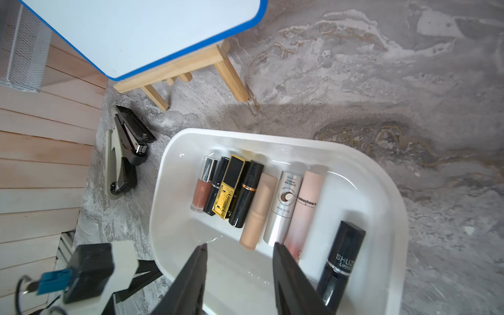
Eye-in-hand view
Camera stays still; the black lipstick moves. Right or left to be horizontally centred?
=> left
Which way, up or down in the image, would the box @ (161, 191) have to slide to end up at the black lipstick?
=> down
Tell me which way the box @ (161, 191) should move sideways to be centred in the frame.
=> right
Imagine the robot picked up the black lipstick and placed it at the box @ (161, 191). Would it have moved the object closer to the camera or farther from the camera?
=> farther
